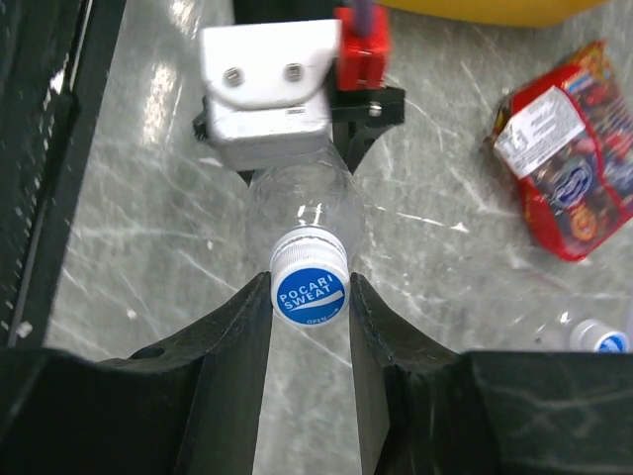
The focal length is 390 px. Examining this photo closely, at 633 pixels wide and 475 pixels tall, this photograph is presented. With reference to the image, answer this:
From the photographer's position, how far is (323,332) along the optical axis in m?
0.448

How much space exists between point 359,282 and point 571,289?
0.508 m

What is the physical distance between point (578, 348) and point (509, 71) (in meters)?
0.345

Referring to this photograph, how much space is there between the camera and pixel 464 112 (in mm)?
465

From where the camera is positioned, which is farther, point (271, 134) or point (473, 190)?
point (473, 190)

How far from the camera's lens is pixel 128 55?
38.3 centimetres

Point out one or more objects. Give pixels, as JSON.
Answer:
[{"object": "clear bottle", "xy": [302, 213]}]

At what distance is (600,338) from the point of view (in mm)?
274

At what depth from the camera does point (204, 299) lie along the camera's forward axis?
0.416 m

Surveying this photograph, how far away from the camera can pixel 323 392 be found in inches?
17.84

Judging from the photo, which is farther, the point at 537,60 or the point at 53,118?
the point at 537,60

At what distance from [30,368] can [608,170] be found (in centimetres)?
56.4

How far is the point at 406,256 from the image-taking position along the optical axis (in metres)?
0.463

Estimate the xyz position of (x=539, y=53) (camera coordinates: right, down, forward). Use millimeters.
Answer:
(270, -227, 482)

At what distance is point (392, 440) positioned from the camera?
2.48 inches

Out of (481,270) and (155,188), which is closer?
(155,188)

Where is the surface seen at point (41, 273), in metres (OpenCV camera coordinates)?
(-0.280, 0.038, 0.381)

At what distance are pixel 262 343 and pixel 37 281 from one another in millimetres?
366
